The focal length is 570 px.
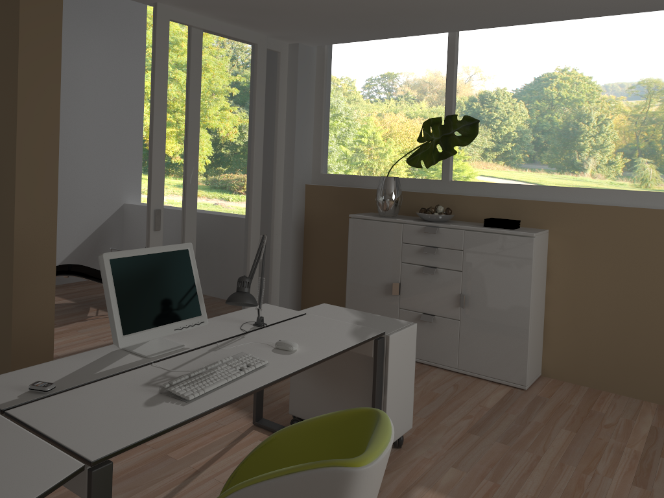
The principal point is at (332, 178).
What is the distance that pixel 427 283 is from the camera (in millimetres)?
4367

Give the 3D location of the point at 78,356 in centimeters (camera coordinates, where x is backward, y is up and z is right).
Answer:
(-233, -73, -103)

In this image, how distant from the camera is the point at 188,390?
1994mm

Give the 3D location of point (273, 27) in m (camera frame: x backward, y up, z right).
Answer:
(-4.75, 1.25, -0.49)

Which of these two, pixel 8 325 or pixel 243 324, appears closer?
pixel 243 324

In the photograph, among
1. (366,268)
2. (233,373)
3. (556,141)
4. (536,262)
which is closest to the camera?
(233,373)

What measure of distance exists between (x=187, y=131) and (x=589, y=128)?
3.00 metres

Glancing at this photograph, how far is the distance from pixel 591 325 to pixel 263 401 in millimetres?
2348

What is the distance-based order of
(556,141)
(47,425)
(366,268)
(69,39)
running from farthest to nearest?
(69,39) → (366,268) → (556,141) → (47,425)

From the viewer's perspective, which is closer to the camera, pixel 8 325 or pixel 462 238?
pixel 8 325

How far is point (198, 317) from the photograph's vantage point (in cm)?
258

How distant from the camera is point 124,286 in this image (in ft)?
7.64

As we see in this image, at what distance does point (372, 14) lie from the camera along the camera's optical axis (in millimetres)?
4203

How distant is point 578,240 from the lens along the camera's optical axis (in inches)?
161

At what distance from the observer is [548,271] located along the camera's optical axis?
422 cm

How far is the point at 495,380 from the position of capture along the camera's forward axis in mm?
4067

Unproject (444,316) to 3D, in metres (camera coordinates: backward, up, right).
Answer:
(-4.29, -1.04, 0.85)

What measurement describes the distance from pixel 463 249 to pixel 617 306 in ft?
3.62

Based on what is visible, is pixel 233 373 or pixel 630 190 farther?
pixel 630 190

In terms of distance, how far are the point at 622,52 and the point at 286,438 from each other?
3590 mm

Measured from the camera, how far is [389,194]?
462 cm

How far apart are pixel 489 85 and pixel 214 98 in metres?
2.22

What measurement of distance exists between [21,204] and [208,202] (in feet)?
5.11
